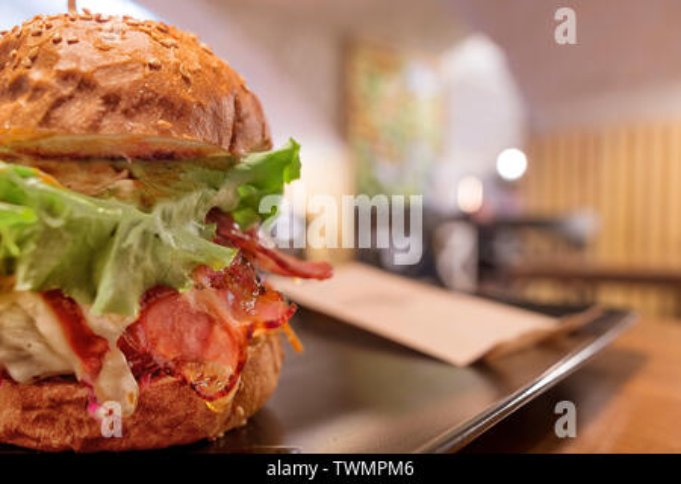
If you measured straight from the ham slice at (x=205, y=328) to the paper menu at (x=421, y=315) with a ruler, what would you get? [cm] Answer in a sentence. The distance separating the ham slice at (x=205, y=328) and the paper menu at (x=421, y=315) is roughly 16.4 cm.
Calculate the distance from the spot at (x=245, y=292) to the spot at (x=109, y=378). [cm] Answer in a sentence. The 3D distance between the spot at (x=245, y=292) and the spot at (x=109, y=378) comes to 5.4 cm.
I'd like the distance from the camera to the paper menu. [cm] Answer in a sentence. The paper menu is at a depth of 40.9 cm.
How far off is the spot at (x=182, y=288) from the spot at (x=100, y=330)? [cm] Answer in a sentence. A straight line from the spot at (x=100, y=330) to the spot at (x=182, y=288) would be 2.9 cm long.
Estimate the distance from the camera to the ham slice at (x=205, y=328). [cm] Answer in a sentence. From where the picture was taken, the ham slice at (x=205, y=328) is about 27.0 cm away.
